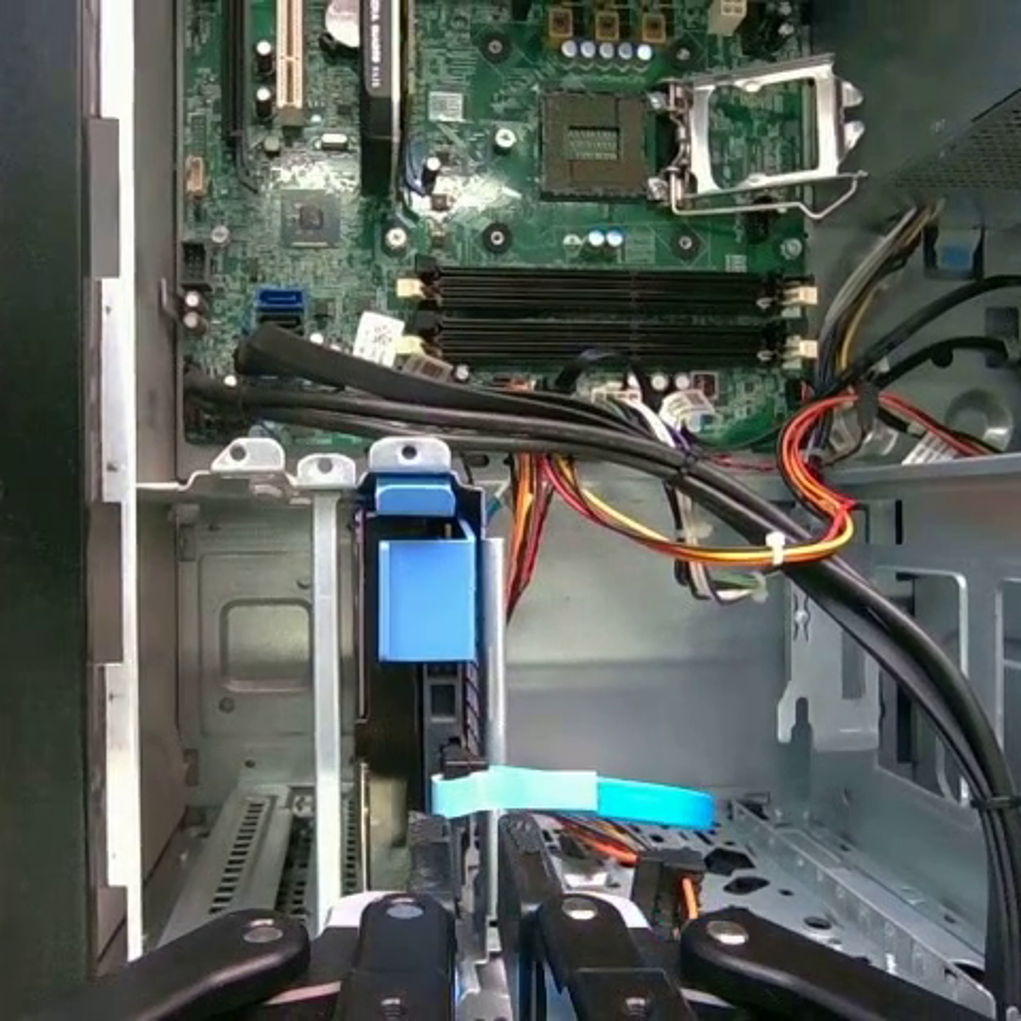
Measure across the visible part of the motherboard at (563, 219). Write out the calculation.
Physical span ≈ 24.3 cm
Endpoints: (182, 216), (805, 221)
Span in the image = sqrt((805 - 182)^2 + (221 - 216)^2) = 623 px
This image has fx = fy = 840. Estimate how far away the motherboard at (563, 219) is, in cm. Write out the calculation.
Depth = focal length * physical span / span in the image = 840 * 24.3 / 623 = 32.8 cm
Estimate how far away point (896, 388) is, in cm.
34.7
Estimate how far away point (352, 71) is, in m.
0.318
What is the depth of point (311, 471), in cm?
17.8
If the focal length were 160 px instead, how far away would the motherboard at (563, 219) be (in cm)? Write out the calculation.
Depth = focal length * physical span / span in the image = 160 * 24.3 / 623 = 6.2 cm
